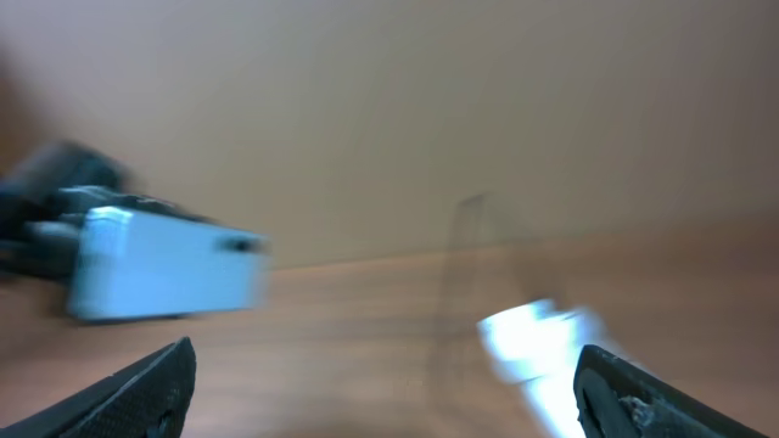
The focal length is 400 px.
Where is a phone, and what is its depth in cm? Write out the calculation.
Position in the image: (163, 265)
Endpoints: (163, 315), (180, 219)
Apparent size = sqrt((180 - 163)^2 + (315 - 219)^2) = 97 px
Actual size ≈ 6.8 cm
Distance from the camera = focal length * actual size / apparent size = 400 * 6.8 / 97 = 28.0 cm
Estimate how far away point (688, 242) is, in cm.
48.9
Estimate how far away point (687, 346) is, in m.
0.344
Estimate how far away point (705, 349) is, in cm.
33.4
